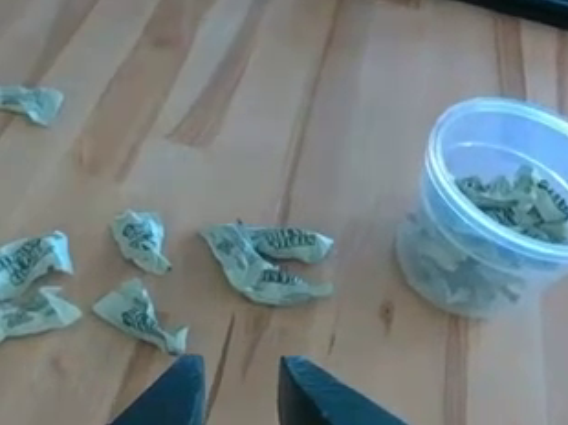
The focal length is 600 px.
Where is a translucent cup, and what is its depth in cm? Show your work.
Location: (480, 270)
Edges: (488, 315), (556, 115)
Span in the image = sqrt((556 - 488)^2 + (315 - 115)^2) = 211 px
True span: about 11.3 cm
Depth = focal length * true span / span in the image = 600 * 11.3 / 211 = 32.1 cm
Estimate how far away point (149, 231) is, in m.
0.339
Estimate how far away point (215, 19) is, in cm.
48.0
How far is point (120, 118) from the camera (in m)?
0.401
